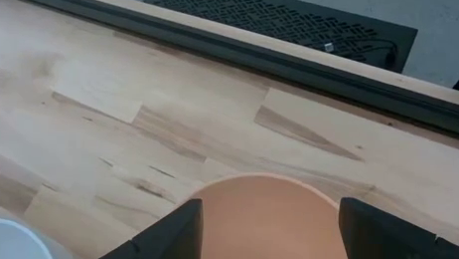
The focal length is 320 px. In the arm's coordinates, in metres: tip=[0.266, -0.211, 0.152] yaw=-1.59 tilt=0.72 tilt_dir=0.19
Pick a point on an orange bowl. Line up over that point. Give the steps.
Orange bowl: pixel (268, 242)
Going straight down, the gripper lands at: (288, 244)
Offset right in the image ≈ -0.016 m
Offset up in the image ≈ 0.002 m
Image right, in the arm's axes = (cos(yaw), sin(yaw)) = (cos(-1.59), sin(-1.59)) = (-0.019, -1.000)
Image up, in the arm's axes = (-sin(yaw), cos(yaw)) = (1.000, -0.019)
Move = offset right × image right + offset up × image up = -0.016 × (-0.019, -1.000) + 0.002 × (1.000, -0.019) = (0.002, 0.016) m
Target = tip + move = (0.266, -0.211) + (0.002, 0.016) = (0.268, -0.195) m
Distance to move = √(0.002² + 0.016²) = 0.016 m
Lined up before moving (within 0.02 m)? 0.016 < 0.02, so yes
